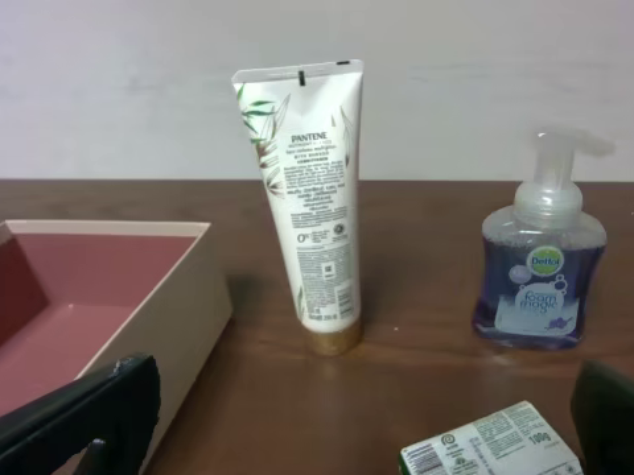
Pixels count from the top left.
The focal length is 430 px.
If a strip of tape covers one side edge of the picture far enough to hide the white Pantene tube but not the bottle at (542, 236), which edge is it on: left or right?
=> Left.
Does a tool sliding straight from the white Pantene tube to the bottle at (542, 236) move toward the image's right edge?
=> Yes.
With y measured upward from the image's bottom edge, which of the white Pantene tube or the bottle at (542, 236) comes first when sorting by y descending?
=> The white Pantene tube.
